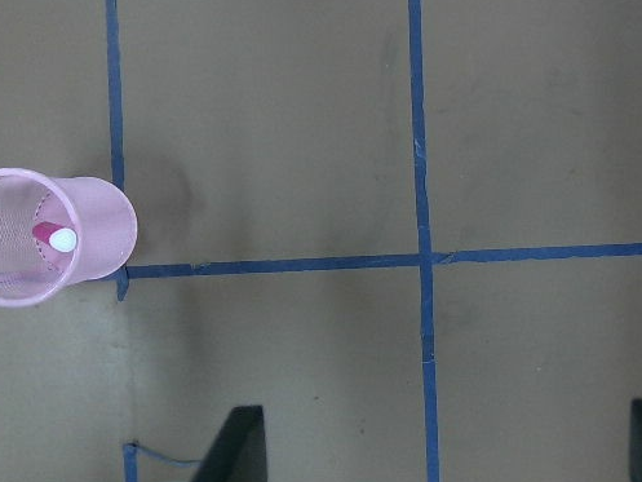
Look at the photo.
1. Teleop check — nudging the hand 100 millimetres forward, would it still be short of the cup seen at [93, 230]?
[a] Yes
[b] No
a
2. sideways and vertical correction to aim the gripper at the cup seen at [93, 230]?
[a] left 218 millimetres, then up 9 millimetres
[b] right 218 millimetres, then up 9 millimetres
a
